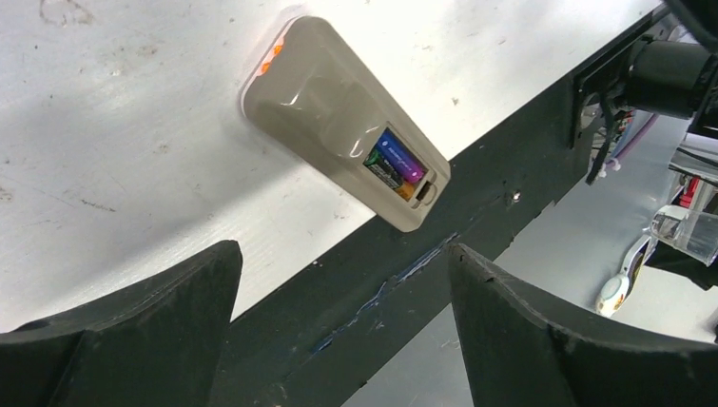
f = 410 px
the black strip at pixel x=356, y=293 to the point at x=601, y=27 straight line	11.4 inches.
viewer distance to the black strip at pixel x=356, y=293	10.2 inches.
nearer item, the point at x=243, y=45 vs the point at x=601, y=27	The point at x=243, y=45.
the point at x=601, y=207 camera distance	20.2 inches.
